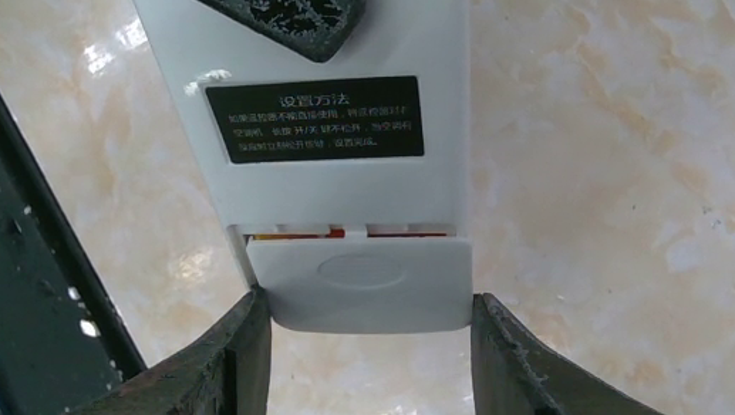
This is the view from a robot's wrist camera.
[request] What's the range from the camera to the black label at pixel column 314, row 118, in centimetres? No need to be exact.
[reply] Seen from the camera, the black label at pixel column 314, row 118 lies at a depth of 11cm.
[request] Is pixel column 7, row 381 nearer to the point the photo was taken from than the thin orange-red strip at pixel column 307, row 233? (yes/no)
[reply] no
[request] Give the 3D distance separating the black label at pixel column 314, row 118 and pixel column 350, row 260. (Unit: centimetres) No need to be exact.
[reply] The actual distance between the black label at pixel column 314, row 118 and pixel column 350, row 260 is close to 4cm.
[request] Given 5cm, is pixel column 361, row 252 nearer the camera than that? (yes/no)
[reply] no
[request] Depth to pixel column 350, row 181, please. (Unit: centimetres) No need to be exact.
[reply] Pixel column 350, row 181 lies at roughly 12cm from the camera.
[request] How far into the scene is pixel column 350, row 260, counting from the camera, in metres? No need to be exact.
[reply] In camera coordinates, pixel column 350, row 260 has a depth of 0.13m.
